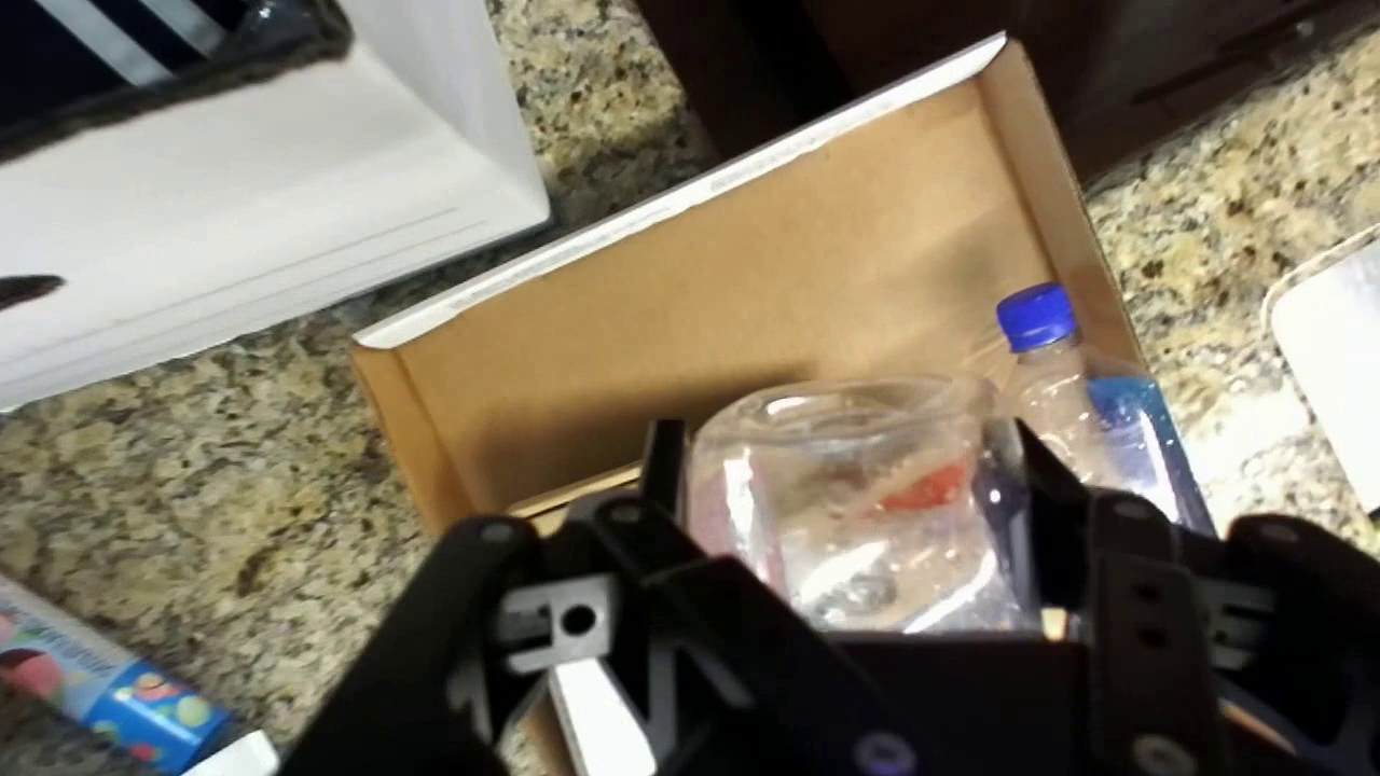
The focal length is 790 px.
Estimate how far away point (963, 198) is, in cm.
38.8
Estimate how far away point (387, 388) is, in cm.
36.5
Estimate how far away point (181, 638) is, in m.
0.403
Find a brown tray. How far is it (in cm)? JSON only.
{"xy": [668, 314], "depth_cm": 39.0}
